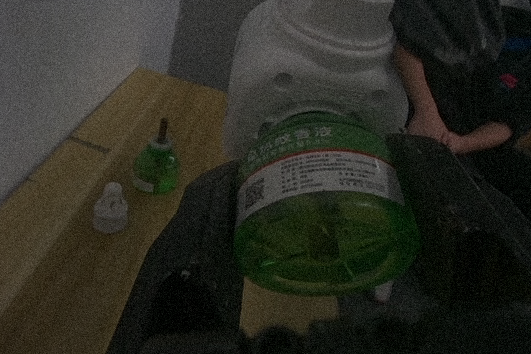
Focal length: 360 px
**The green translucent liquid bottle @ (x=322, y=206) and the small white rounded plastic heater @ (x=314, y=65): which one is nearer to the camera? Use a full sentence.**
Looking at the green translucent liquid bottle @ (x=322, y=206) and the small white rounded plastic heater @ (x=314, y=65), the camera sits closer to the green translucent liquid bottle.

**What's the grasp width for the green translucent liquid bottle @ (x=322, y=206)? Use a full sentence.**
A gripper closing on the green translucent liquid bottle @ (x=322, y=206) needs an opening of about 0.038 meters.

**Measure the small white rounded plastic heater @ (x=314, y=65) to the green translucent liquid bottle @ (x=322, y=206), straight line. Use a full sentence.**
The small white rounded plastic heater @ (x=314, y=65) and the green translucent liquid bottle @ (x=322, y=206) sit about 0.039 meters from each other.

